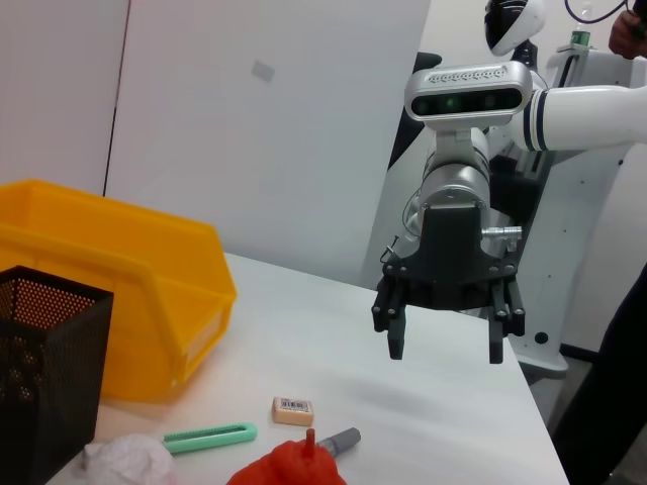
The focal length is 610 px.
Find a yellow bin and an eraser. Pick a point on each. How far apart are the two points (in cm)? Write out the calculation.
Yellow bin: at (178, 280), depth ≈ 57.6 cm
Eraser: at (288, 411), depth ≈ 49.3 cm
Gap in the image plane ≈ 14.7 cm
Depth gap = 57.6 - 49.3 = 8.3 cm
Total distance = sqrt(gap in the image plane^2 + depth gap^2) = sqrt(14.7^2 + 8.3^2) = 16.9 cm
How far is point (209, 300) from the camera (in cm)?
57.0
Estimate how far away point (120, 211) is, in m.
0.568
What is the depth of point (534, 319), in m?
2.160
